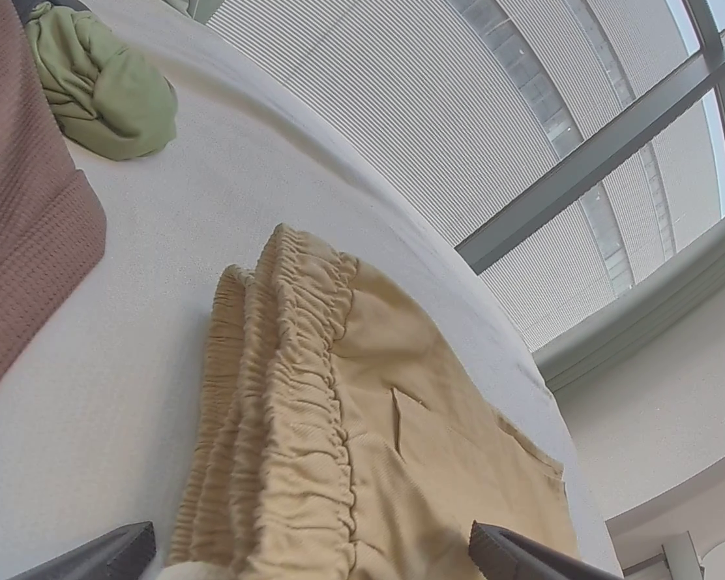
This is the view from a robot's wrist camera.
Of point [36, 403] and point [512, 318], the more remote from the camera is point [512, 318].
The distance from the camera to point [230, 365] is 9.8 cm.
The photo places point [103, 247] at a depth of 10.7 cm.
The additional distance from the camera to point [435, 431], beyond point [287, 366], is 7.8 cm.
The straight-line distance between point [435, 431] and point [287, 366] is 10.9 cm.
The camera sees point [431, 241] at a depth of 91.7 cm.
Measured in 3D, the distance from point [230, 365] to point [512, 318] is 175.3 cm.
